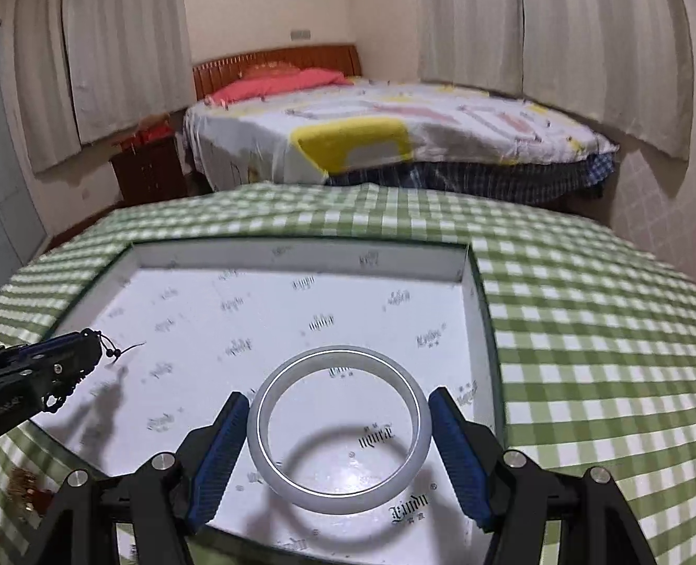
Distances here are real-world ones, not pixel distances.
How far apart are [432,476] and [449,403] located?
0.061 m

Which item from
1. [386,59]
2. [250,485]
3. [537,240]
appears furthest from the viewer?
[386,59]

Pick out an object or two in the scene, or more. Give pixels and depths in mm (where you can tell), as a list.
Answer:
- pale bangle (264, 447)
- green checked cloth (609, 355): 176 mm
- big green box (490, 291)

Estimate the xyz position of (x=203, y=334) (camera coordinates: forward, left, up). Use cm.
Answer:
(21.6, 10.6, -3.6)

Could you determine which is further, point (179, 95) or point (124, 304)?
point (179, 95)

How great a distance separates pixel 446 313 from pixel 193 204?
39.2 cm

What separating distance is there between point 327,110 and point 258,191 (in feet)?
1.106

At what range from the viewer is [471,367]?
17.9 centimetres

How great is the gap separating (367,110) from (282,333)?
0.606 metres

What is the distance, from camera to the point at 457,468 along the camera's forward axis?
0.077 metres

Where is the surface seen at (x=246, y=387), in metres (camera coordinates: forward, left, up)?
(0.178, 0.061, -0.062)

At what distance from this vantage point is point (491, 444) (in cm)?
7.5

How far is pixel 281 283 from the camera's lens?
257 mm

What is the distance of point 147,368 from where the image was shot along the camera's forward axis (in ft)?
0.624

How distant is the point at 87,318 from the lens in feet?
0.738

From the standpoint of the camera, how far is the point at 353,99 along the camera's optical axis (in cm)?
87.5

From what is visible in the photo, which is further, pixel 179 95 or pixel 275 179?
pixel 179 95

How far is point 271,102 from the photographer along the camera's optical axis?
53.92 inches
